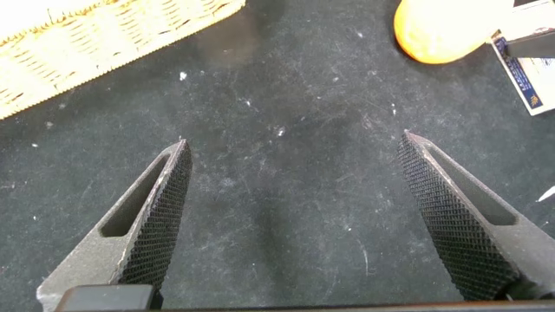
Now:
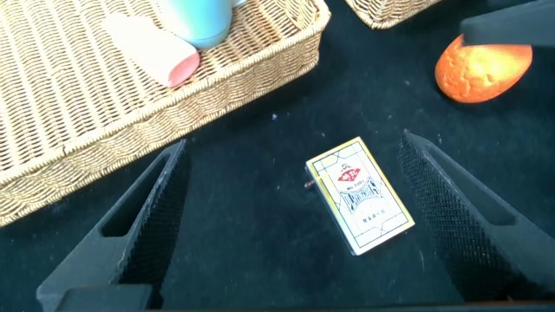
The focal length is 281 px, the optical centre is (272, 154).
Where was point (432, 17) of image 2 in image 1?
out of view
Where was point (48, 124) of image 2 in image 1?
out of view
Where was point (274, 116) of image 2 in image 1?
[182, 75]
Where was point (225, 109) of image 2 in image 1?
[108, 63]
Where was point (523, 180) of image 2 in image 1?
[484, 159]
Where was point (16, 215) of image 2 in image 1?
out of view
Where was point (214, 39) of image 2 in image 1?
out of view
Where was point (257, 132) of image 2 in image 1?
[158, 96]
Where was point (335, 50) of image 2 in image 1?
out of view
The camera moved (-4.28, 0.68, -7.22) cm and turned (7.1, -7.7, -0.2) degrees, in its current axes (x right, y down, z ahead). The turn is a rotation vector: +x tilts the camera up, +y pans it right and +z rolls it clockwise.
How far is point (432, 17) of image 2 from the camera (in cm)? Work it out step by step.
In image 1: out of view, so can't triangulate
Estimated depth ≈ 35.2 cm
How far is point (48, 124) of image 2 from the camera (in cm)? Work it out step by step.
In image 1: out of view, so can't triangulate
Estimated depth ≈ 30.5 cm
